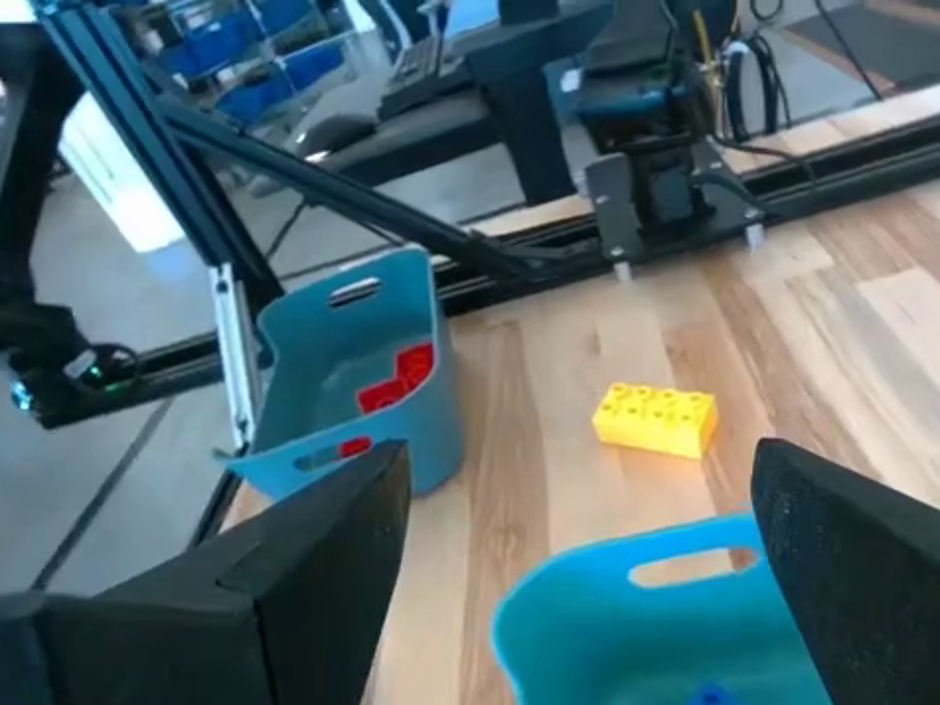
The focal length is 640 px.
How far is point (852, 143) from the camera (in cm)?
54.6
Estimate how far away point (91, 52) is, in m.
0.43
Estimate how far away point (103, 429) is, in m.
2.54
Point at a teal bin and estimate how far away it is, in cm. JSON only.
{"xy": [609, 644], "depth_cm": 24.9}
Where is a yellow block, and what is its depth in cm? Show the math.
Position in the image: (648, 417)
Opposite edges: (595, 412), (713, 427)
Apparent span = sqrt((713 - 595)^2 + (427 - 412)^2) = 119 px
Actual span: about 6.7 cm
Depth = focal length * actual span / apparent span = 640 * 6.7 / 119 = 36.0 cm
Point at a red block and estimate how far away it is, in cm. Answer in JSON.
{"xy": [417, 358], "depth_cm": 47.6}
